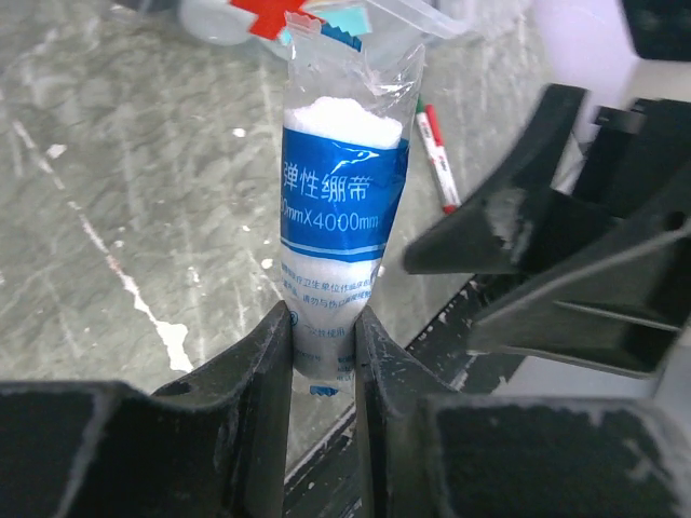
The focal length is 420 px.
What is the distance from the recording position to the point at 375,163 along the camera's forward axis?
110 millimetres

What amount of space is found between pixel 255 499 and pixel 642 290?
6.37 inches

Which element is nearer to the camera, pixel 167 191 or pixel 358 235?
pixel 358 235

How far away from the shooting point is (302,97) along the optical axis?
0.107 meters

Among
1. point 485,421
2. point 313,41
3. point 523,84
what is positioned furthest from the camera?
point 523,84

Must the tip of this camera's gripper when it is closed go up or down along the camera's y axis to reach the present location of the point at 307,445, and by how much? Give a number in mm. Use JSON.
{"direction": "down", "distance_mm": 118}

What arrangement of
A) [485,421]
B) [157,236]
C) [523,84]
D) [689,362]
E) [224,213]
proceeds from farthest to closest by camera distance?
[689,362] > [523,84] > [224,213] > [157,236] > [485,421]

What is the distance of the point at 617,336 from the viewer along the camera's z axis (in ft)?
0.566

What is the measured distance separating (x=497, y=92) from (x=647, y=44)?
323 millimetres

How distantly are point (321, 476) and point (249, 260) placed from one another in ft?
0.565

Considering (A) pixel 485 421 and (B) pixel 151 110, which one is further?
(B) pixel 151 110

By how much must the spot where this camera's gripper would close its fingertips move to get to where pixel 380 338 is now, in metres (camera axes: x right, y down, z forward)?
(0.008, 0.000, -0.043)

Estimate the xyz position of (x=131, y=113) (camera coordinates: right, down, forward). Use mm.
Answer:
(-131, -91, 257)

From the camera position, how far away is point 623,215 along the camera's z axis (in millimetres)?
188

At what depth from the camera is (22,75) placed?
226mm

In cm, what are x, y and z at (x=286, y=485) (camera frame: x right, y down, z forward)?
(-4.1, 16.1, 30.2)

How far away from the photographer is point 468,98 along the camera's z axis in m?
0.459

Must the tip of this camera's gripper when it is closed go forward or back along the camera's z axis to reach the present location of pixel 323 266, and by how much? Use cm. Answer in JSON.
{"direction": "back", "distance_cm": 3.1}

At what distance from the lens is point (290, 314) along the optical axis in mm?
129

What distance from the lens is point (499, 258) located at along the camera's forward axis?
228mm

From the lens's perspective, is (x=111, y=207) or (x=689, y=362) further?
(x=689, y=362)

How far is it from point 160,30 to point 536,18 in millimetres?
511

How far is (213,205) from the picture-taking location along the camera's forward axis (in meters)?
0.284

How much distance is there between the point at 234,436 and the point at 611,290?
0.154m

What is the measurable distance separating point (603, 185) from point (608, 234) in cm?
7.0

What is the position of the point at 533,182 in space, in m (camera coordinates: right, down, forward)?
(0.096, -0.040, 0.213)

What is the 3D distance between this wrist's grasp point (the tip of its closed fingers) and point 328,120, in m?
0.070
